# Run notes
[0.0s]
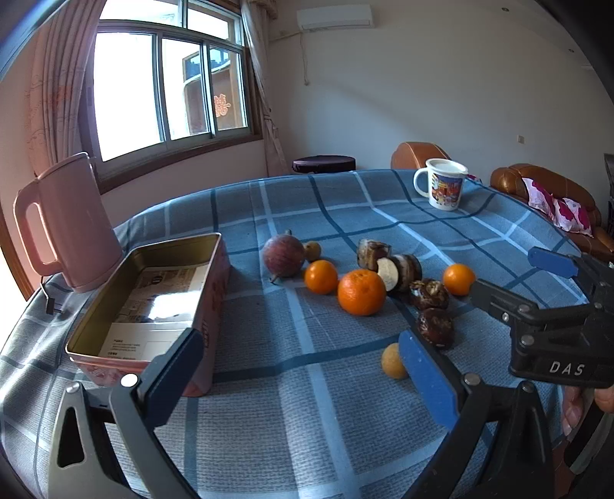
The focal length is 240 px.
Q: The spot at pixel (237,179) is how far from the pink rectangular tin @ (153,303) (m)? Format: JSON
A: {"result_m": 1.85}
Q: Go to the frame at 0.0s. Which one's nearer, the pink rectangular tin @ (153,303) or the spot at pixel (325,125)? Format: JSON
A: {"result": "pink rectangular tin @ (153,303)"}
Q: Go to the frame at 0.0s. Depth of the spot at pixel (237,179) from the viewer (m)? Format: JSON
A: {"result_m": 1.89}
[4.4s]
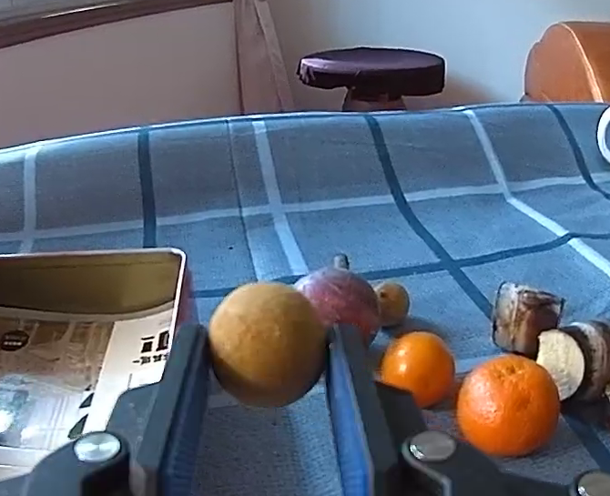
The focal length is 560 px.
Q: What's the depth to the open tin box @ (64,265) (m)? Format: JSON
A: {"result_m": 0.30}
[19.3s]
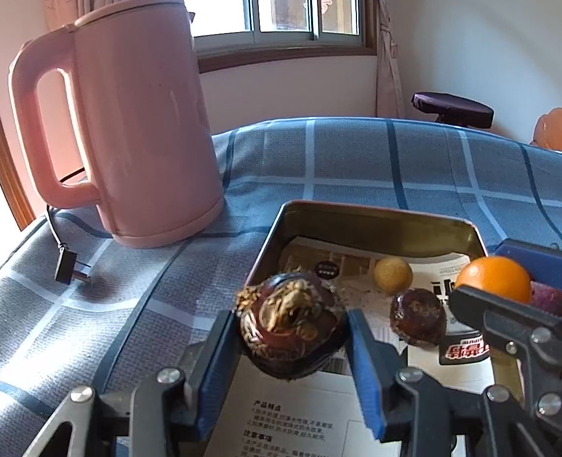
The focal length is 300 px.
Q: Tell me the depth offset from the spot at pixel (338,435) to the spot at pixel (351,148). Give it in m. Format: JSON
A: {"result_m": 0.23}
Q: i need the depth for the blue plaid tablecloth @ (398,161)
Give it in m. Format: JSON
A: {"result_m": 0.34}
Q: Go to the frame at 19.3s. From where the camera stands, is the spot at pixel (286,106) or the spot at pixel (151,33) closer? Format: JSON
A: {"result": "spot at pixel (151,33)"}
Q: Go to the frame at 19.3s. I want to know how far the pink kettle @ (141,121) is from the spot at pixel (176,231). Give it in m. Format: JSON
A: {"result_m": 0.11}
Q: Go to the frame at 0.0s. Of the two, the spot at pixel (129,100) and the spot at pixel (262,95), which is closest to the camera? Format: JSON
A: {"result": "spot at pixel (129,100)"}
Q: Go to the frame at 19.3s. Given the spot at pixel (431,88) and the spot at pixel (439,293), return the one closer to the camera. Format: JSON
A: {"result": "spot at pixel (439,293)"}
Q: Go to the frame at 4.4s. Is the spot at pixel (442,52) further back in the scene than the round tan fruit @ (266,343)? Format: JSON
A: {"result": true}
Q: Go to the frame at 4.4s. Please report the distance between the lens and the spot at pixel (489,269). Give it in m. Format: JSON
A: {"result_m": 0.37}
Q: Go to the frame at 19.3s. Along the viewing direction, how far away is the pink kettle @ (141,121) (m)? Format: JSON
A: {"result_m": 0.22}
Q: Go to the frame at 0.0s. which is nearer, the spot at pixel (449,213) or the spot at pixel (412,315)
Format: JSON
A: {"result": "spot at pixel (412,315)"}
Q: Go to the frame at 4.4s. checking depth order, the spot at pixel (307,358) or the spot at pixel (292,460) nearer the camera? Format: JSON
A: {"result": "spot at pixel (307,358)"}
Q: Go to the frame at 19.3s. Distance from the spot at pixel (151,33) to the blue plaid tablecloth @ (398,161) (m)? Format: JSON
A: {"result_m": 0.30}
